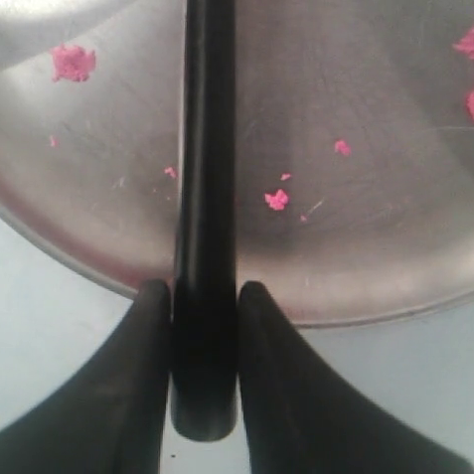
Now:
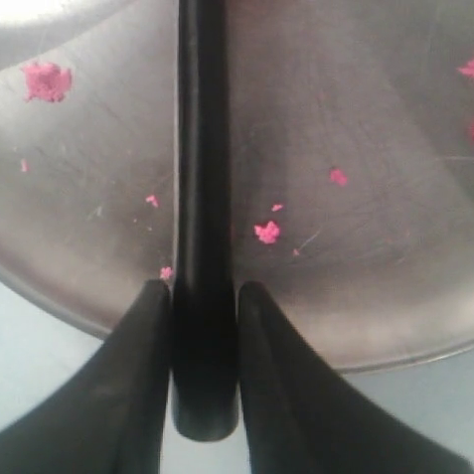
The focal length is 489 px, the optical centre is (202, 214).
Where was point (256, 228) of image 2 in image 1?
[267, 196]
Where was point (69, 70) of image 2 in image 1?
[93, 51]
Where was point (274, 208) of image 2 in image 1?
[283, 177]
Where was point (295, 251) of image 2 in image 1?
[302, 217]
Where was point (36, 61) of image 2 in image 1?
[63, 44]
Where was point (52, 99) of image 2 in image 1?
[78, 79]
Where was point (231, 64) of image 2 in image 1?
[242, 45]
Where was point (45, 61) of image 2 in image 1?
[71, 43]
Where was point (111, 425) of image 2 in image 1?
on the gripper
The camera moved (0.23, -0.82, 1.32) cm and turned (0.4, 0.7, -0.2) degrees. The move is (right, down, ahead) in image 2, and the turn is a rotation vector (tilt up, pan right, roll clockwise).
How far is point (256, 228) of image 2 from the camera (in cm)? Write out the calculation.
In image 1: (267, 196)
Lens distortion: small
Without the rotation = (267, 196) rotated by (-0.4, -0.7, 0.2) degrees = (261, 200)
Shift in y = 200 - 228 = -28 px
Pixels from centre = 200 - 214 = -14 px
Depth = (focal length * move down - pixels from centre * move ahead) / shift = (489 * (-0.82) - (-14) * 1.32) / (-28) = (-400.98 - (-18.48)) / (-28) = -382.5 / (-28) = 13.7 cm
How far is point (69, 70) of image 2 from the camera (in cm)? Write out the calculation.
In image 1: (93, 51)
Lens distortion: small
Without the rotation = (93, 51) rotated by (-0.4, -0.7, 0.2) degrees = (88, 54)
Shift in x = 88 - 69 = 19 px
Pixels from centre = 88 - 202 = -114 px
Depth = (focal length * move right - pixels from centre * move ahead) / shift = (489 * 0.23 - (-114) * 1.32) / 19 = (112.47 - (-150.48)) / 19 = 262.95 / 19 = 13.8 cm
